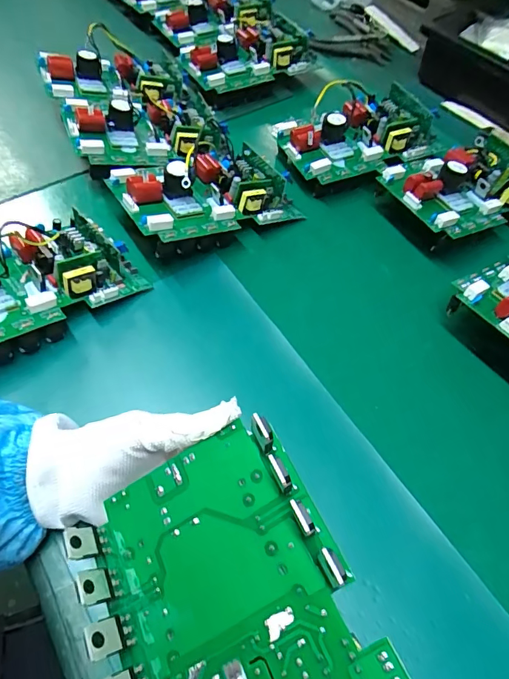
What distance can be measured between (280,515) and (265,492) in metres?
0.014

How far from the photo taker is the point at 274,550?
207 millimetres

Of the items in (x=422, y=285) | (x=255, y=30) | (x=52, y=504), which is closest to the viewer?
(x=52, y=504)

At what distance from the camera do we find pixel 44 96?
0.520 m

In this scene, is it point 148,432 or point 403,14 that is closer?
point 148,432

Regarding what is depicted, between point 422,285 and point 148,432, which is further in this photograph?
point 422,285

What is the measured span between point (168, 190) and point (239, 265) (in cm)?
10.5

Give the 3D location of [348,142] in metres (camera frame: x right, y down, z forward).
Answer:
(0.111, -0.234, 0.516)

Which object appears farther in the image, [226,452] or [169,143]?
[169,143]

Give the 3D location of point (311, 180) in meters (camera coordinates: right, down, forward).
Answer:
(0.062, -0.175, 0.478)

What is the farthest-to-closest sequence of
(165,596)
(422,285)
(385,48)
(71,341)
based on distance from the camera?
(385,48), (422,285), (71,341), (165,596)

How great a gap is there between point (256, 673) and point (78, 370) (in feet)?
0.858

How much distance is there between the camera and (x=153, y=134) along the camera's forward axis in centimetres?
48.7

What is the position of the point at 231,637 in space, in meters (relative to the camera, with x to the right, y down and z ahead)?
(-0.010, 0.136, 0.197)

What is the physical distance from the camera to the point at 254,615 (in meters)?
0.198

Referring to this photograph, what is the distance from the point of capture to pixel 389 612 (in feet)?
0.911

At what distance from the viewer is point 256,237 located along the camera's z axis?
47.3cm

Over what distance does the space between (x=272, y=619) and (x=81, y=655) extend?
14.4 cm

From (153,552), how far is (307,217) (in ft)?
1.245

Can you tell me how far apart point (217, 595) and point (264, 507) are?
0.151 ft

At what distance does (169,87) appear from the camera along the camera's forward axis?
1.834 ft

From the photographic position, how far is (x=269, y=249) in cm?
48.2

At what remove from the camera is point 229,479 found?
0.749 feet
